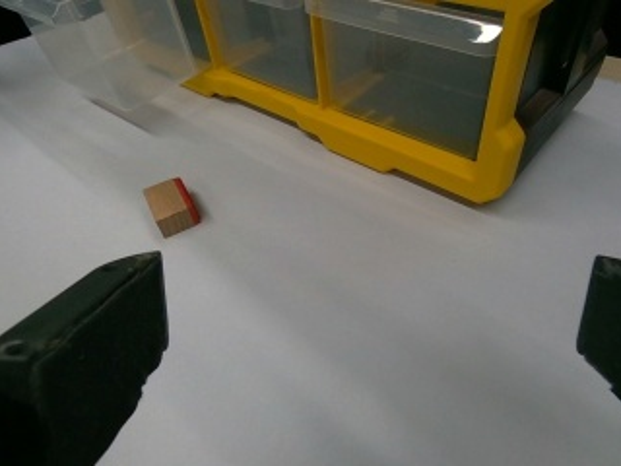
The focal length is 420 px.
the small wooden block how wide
The small wooden block: about 25 mm.
